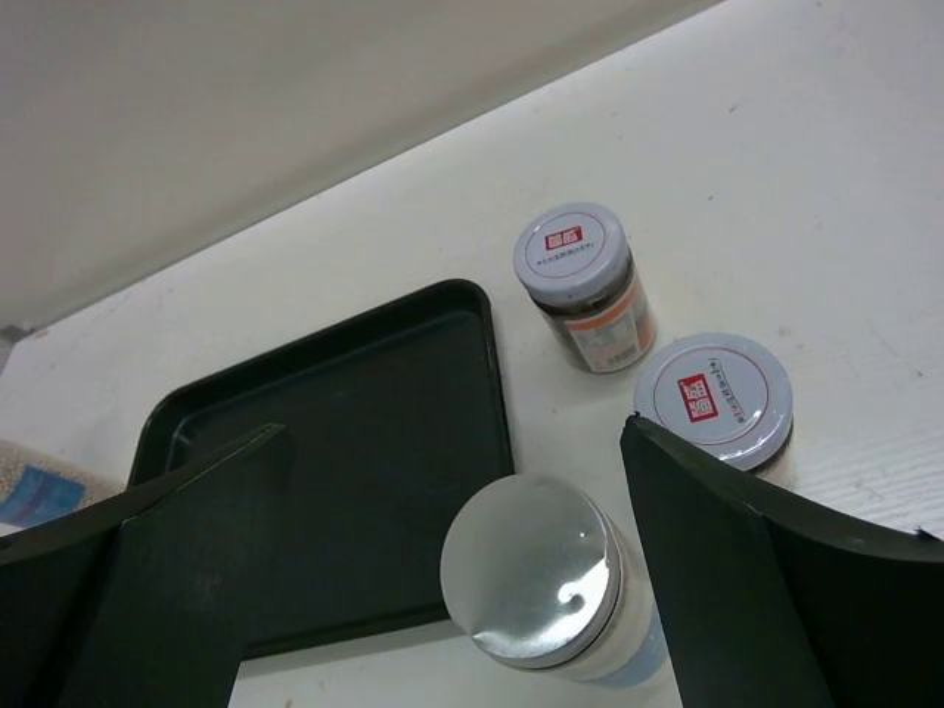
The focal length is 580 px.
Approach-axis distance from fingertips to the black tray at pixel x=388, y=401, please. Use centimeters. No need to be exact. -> ~18 centimeters
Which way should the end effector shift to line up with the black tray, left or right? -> Left
